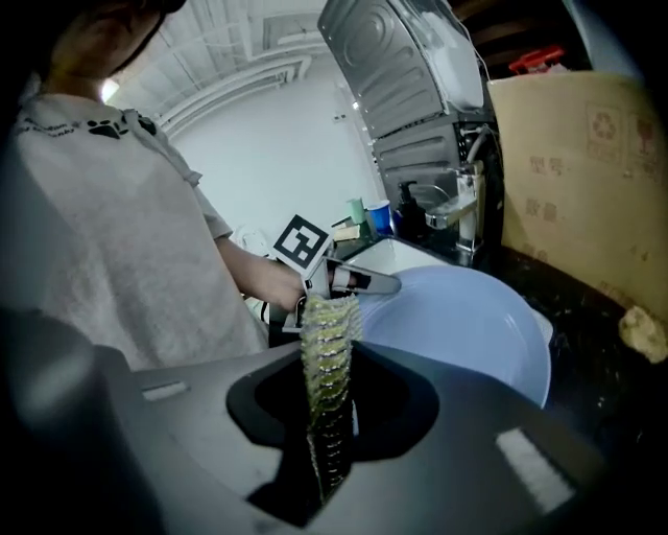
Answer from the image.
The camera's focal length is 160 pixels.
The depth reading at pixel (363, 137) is 202.5 centimetres.
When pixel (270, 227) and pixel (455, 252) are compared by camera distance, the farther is pixel (270, 227).
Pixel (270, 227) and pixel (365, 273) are 214.5 centimetres apart.
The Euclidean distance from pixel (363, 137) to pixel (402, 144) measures 199.0 centimetres.
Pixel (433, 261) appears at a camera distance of 33.7 centimetres.
